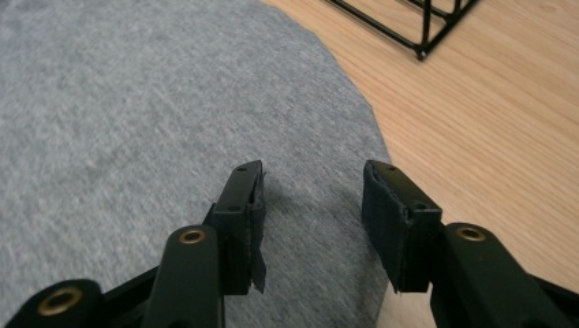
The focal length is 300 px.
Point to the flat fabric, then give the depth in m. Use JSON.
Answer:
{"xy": [137, 103], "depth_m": 0.130}

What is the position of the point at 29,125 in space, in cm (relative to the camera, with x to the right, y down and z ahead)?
(-10.8, -1.6, 12.3)

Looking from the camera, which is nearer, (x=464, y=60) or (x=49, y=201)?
(x=49, y=201)

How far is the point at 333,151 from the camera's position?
0.115 metres

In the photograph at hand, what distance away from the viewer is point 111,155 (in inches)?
4.62

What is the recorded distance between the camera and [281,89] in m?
0.139

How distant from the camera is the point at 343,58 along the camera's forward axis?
0.492 feet

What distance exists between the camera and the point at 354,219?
3.75 inches

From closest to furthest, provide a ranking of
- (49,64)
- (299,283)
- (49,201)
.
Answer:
(299,283) < (49,201) < (49,64)

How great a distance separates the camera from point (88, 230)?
10.2 centimetres

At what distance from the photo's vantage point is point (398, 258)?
0.070 m

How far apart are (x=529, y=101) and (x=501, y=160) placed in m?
0.041

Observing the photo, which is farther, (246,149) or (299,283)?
(246,149)

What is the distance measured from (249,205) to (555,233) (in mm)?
122

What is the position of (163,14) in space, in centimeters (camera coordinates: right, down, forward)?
(-6.7, -8.0, 15.7)

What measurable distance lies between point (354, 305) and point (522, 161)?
9.8 centimetres

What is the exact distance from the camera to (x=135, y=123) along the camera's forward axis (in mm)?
125

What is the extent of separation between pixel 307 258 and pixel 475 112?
0.358ft
